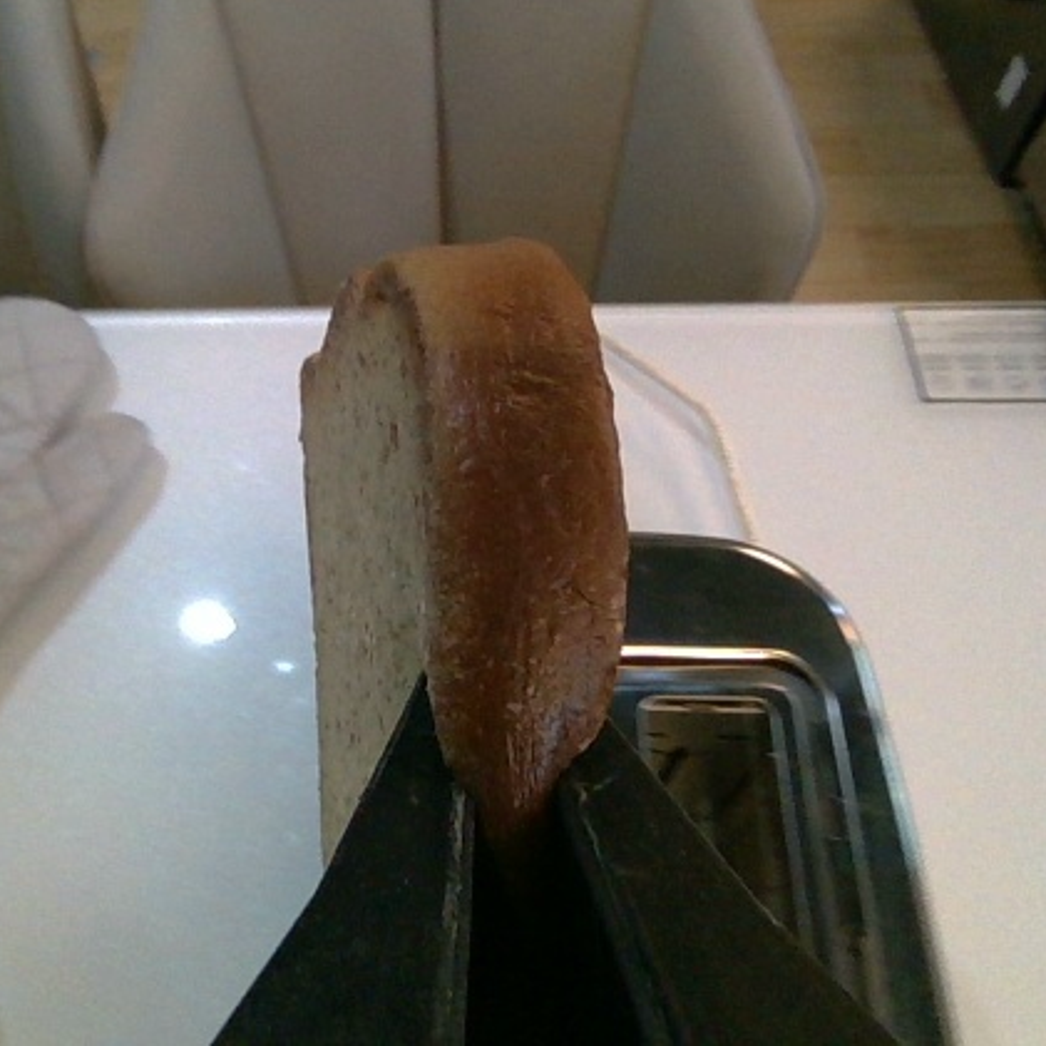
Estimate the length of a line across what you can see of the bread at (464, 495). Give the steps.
True size ≈ 5.4 cm
Endpoints: (452, 247), (482, 830)
Size in the image = √((482 − 452)² + (830 − 247)²) = 584 px
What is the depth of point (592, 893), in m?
0.068
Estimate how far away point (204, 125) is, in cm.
66.3
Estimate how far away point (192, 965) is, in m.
0.422
